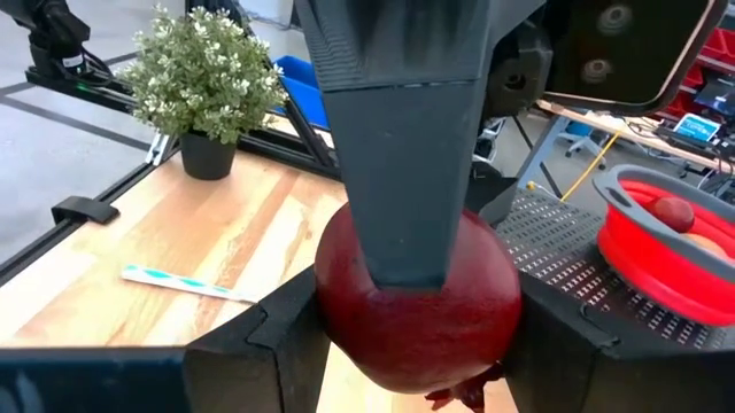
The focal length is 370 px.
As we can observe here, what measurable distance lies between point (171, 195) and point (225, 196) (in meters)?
0.068

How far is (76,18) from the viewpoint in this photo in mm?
564

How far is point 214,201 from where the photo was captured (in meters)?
0.504

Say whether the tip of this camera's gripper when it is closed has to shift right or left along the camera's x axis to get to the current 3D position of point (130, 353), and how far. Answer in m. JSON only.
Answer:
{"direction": "left", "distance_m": 0.033}

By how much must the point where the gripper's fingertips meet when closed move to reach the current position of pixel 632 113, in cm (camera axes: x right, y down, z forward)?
(8.6, -5.3, 2.5)

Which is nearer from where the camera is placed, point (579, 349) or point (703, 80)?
point (579, 349)

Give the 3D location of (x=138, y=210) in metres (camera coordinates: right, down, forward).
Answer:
(-0.282, 0.003, 0.452)

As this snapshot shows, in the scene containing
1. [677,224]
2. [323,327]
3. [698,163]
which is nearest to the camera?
[323,327]

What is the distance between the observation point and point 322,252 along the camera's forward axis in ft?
0.269

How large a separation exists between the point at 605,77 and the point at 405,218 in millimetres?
111

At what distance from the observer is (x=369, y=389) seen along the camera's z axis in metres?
0.354

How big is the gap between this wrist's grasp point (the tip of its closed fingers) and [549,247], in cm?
33.6

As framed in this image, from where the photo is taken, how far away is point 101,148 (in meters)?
1.851

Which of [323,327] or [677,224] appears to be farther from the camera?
[677,224]

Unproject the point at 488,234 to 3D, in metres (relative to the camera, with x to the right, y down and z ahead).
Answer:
(0.025, 0.006, 0.077)

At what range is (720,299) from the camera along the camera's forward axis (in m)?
0.314

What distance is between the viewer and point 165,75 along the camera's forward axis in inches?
15.85

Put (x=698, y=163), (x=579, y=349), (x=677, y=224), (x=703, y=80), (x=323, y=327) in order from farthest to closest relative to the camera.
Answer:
(x=703, y=80)
(x=698, y=163)
(x=677, y=224)
(x=323, y=327)
(x=579, y=349)

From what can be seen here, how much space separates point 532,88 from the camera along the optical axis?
130mm

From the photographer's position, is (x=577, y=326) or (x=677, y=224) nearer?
(x=577, y=326)

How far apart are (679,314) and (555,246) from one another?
4.71 inches

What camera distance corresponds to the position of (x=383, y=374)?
0.075 meters

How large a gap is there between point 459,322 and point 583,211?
49.4cm

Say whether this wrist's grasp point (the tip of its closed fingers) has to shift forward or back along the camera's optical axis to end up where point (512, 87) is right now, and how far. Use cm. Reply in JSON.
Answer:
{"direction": "forward", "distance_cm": 2.3}

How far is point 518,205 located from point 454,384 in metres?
0.404

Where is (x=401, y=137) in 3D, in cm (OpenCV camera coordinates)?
(0.5, -1.2, 6.0)

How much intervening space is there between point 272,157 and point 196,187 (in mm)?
144
